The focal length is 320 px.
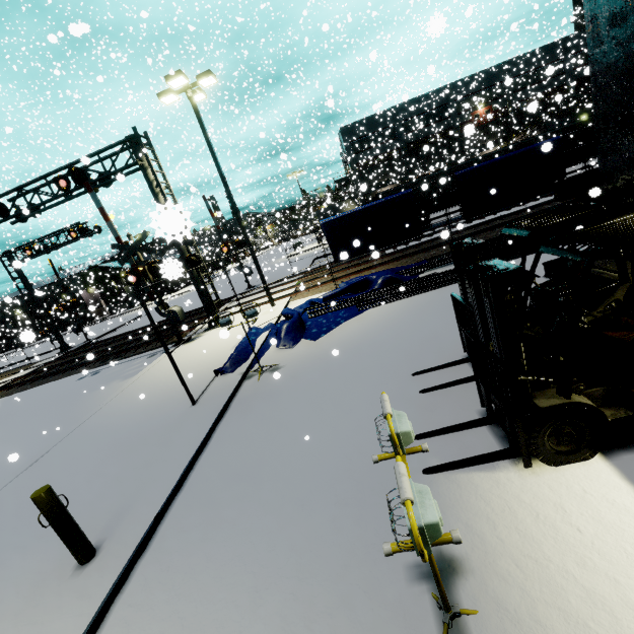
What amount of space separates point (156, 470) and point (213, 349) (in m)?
6.60

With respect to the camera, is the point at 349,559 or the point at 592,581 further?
the point at 349,559

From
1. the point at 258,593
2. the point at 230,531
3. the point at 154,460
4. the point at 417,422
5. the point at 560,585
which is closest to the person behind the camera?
the point at 560,585

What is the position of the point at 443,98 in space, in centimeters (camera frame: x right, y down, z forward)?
(1871, -3207, 4775)

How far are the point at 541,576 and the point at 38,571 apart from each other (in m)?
6.02

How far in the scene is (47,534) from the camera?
16.7 feet

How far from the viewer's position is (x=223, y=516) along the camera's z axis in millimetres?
4399

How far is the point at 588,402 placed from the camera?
3.29m

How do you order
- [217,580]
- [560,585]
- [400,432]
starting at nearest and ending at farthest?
[400,432] → [560,585] → [217,580]

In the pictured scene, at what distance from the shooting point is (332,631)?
2771 mm

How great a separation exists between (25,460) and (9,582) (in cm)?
598

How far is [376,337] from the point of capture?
8395mm

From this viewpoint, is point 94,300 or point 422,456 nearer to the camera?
point 422,456

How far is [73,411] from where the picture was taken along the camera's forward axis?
11.7m

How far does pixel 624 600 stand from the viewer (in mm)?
2351

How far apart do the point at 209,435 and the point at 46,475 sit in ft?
12.9

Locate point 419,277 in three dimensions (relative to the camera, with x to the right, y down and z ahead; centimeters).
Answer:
(367, -140, 1159)

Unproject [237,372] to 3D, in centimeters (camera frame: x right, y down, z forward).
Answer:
(-217, 155, 895)

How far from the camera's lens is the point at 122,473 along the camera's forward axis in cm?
605

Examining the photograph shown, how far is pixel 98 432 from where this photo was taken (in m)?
8.30

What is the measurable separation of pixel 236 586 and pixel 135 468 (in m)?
3.68

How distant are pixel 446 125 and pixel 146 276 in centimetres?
5142

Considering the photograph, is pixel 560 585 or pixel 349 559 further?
pixel 349 559
